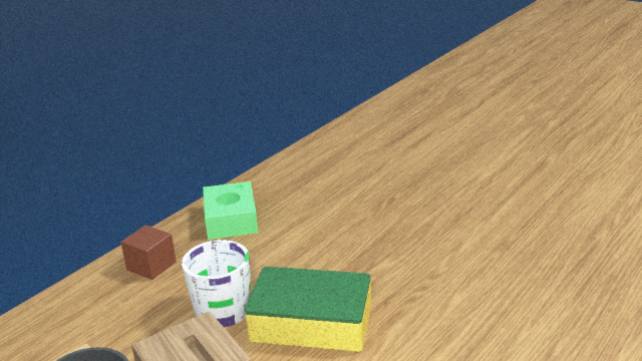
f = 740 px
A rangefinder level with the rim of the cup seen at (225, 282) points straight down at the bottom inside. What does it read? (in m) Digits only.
0.056

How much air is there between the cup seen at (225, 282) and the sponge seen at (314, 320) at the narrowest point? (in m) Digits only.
0.007

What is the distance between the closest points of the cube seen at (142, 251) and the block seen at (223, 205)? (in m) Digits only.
0.052

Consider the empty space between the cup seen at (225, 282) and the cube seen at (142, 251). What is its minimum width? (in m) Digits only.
0.067

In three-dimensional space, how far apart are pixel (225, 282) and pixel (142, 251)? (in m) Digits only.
0.133

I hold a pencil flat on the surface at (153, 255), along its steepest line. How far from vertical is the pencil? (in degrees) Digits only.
0

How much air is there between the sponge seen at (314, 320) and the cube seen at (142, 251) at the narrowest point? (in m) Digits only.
0.125

